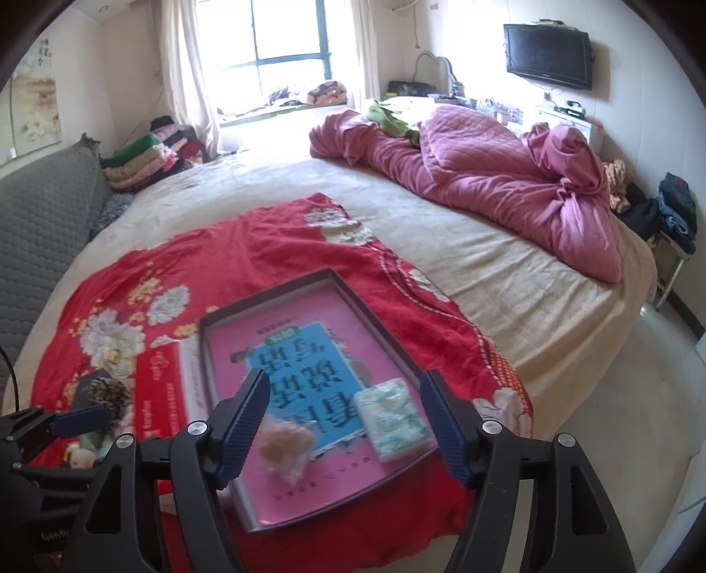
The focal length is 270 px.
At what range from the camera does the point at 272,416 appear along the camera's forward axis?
27.5 cm

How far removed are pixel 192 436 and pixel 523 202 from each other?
0.684 meters

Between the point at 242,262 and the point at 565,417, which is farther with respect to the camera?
the point at 242,262

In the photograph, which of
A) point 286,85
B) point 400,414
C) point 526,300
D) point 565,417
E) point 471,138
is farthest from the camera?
point 286,85

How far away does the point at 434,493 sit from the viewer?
20.2 centimetres

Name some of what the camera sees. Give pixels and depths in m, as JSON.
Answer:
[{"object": "tissue pack", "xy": [392, 418], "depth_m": 0.242}, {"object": "bun", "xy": [284, 445], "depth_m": 0.220}, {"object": "tray", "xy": [371, 320], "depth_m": 0.350}, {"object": "pink quilt", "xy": [507, 185], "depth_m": 0.540}]

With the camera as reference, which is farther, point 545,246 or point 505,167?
point 505,167

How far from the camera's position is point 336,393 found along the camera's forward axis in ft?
0.968

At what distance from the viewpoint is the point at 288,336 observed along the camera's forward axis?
363 millimetres

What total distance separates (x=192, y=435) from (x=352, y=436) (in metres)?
0.216

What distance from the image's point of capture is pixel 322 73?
2.645 meters

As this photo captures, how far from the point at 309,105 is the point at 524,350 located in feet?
10.056

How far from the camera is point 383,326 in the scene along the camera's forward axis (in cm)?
32.6

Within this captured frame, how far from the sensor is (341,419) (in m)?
0.271

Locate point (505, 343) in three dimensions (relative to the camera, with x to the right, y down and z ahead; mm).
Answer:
(215, 56, 325)

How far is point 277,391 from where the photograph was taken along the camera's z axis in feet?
0.993

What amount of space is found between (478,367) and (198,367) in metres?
0.338

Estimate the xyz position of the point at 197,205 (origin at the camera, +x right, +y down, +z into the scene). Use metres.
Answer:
(-0.553, -0.355, 0.847)
